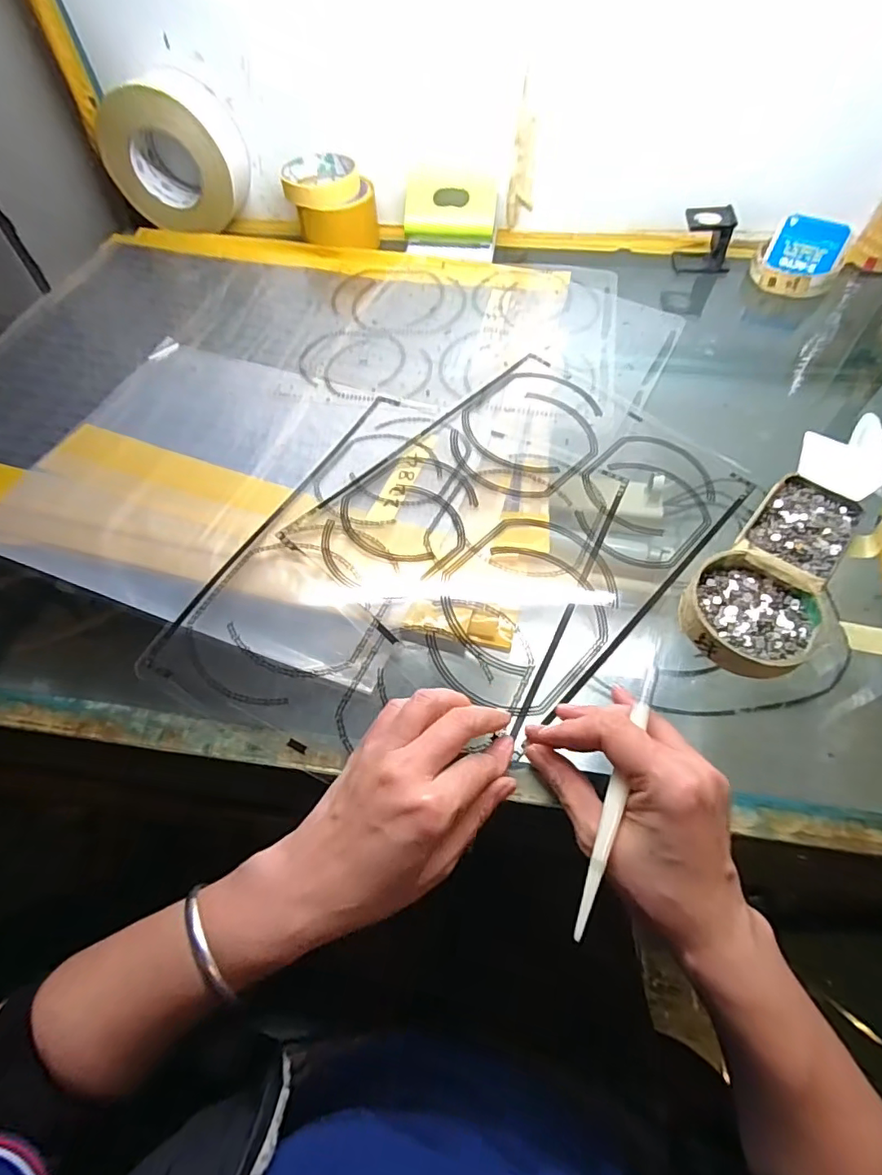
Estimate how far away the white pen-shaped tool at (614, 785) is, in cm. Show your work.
Edge pixels: (651, 664), (577, 942)
True size parallel to the image plane ≈ 14.3 cm
Apparent size = √((651 − 577)² + (942 − 664)²) = 288 px
Focal length ≈ 540 px
Distance from the camera = focal length × true size / apparent size = 540 × 14.3 / 288 = 26.8 cm
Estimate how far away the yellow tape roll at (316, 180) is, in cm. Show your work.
Edge pixels: (280, 179), (361, 179)
True size parallel to the image plane ≈ 9.0 cm
Apparent size = 361 − 280 = 81 px
Distance from the camera = focal length × true size / apparent size = 540 × 9.0 / 81 = 60.0 cm
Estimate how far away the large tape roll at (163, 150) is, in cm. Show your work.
Edge pixels: (172, 69), (172, 231)
True size parallel to the image plane ≈ 18.1 cm
Apparent size = 231 − 69 = 162 px
Distance from the camera = focal length × true size / apparent size = 540 × 18.1 / 162 = 60.3 cm
